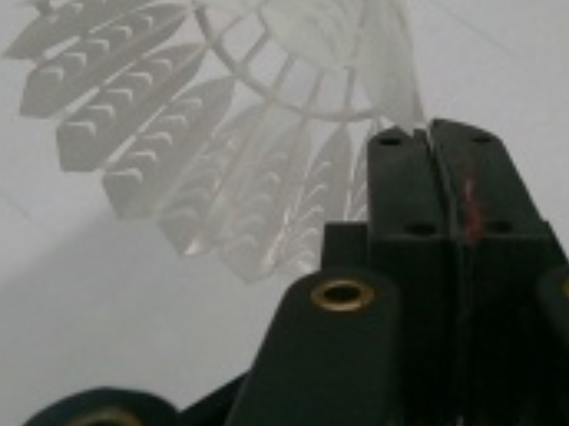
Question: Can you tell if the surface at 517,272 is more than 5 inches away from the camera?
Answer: No

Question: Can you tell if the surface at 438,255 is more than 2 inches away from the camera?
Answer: Yes

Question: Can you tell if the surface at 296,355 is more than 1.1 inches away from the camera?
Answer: Yes

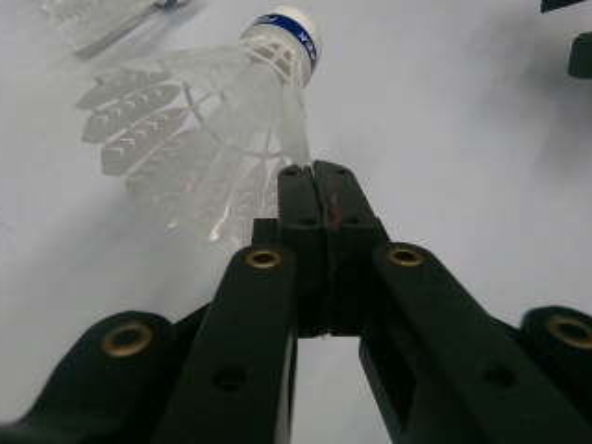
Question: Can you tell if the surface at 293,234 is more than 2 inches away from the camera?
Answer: Yes

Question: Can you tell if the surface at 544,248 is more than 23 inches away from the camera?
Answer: No

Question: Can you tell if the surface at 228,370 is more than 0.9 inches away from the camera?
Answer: Yes

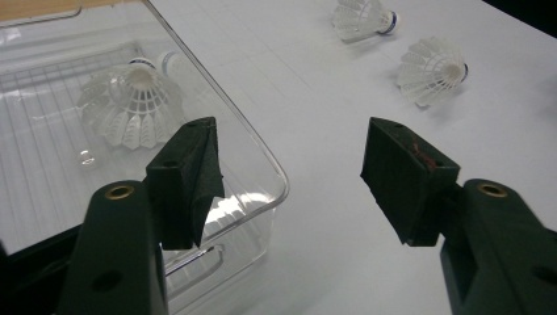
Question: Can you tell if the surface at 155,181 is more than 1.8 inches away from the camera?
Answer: Yes

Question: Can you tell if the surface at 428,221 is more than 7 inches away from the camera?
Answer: No

